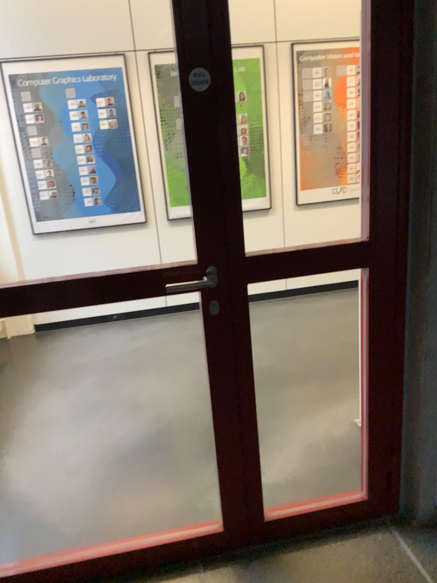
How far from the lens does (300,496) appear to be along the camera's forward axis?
200 cm

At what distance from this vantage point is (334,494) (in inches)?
79.1

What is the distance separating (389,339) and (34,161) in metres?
3.14

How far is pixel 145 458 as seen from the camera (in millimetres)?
2354

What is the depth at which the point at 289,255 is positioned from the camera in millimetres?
1515

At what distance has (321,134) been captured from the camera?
4.12 metres

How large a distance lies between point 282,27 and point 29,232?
2.62 m

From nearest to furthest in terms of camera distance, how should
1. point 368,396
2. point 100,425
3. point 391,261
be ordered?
1. point 391,261
2. point 368,396
3. point 100,425

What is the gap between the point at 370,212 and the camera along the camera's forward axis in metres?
1.54

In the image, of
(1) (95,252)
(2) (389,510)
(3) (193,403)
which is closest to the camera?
(2) (389,510)

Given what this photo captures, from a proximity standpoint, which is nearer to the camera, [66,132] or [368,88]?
[368,88]

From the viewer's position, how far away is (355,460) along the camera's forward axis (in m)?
2.18

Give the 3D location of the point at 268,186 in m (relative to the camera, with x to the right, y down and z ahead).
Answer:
(0.44, -0.85, 4.16)

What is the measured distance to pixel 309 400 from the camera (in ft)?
9.01

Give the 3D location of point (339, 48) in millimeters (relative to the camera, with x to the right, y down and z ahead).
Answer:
(999, -1948, 3941)

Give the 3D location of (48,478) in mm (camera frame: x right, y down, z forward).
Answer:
(-799, 908, 2258)

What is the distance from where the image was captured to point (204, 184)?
54.6 inches

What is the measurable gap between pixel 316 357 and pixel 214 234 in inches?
81.9

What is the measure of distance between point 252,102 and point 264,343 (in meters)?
1.98

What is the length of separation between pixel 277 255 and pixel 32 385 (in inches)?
92.3

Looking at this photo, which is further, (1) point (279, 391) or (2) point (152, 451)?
(1) point (279, 391)

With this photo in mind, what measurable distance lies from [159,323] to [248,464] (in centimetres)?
259
